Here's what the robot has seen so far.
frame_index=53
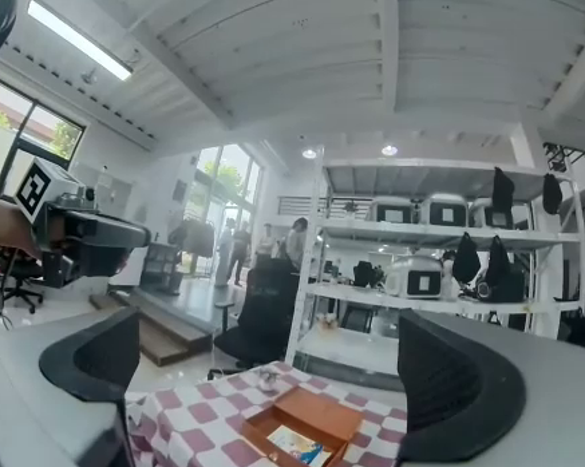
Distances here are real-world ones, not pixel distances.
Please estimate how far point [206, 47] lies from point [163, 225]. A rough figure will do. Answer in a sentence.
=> That's roughly 3.1 m.
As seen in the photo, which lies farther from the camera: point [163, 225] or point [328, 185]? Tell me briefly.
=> Point [163, 225], I'd say.
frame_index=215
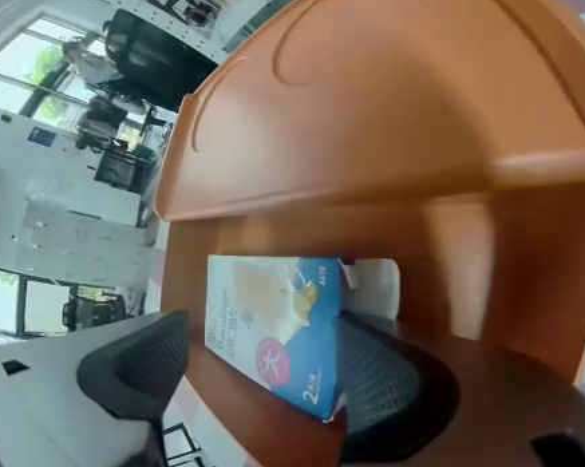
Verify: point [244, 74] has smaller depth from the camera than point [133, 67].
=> Yes
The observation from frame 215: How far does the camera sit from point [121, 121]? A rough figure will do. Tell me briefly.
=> 2.5 m or so.
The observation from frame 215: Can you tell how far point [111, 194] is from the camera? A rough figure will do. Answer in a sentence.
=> That's 2.2 m.
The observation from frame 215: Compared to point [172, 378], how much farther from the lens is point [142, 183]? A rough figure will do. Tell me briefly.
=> Approximately 2.5 m.
